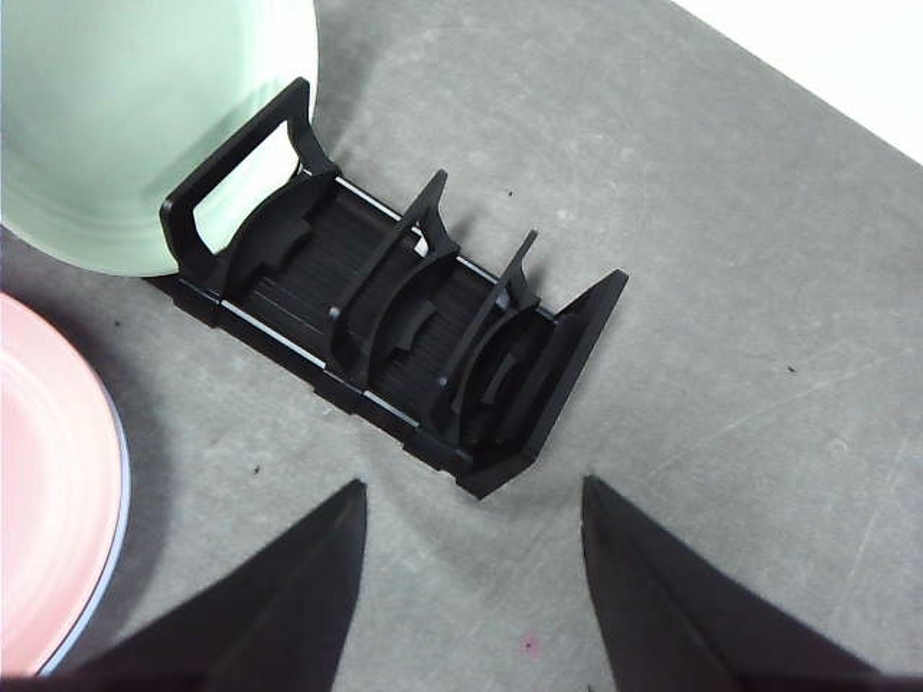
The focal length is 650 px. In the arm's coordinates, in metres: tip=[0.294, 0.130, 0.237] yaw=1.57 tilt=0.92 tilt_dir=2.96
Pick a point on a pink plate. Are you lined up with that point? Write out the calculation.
Pink plate: pixel (65, 457)
Going straight down, the gripper lands at: (363, 631)
Error right in the picture ≈ -0.139 m
Error up in the picture ≈ 0.065 m
Picture right, in the arm's axes = (cos(yaw), sin(yaw)) = (cos(1.57), sin(1.57)) = (0.001, 1.000)
Picture up, in the arm's axes = (-sin(yaw), cos(yaw)) = (-1.000, 0.001)
Move = error right · picture right + error up · picture up = -0.139 · (0.001, 1.000) + 0.065 · (-1.000, 0.001) = (-0.065, -0.139) m
New position = tip + move = (0.294, 0.130) + (-0.065, -0.139) = (0.229, -0.009) m
Distance to move = √((-0.065)² + (-0.139)²) = 0.153 m
Lined up (within 0.02 m)? 0.153 ≥ 0.02, so no
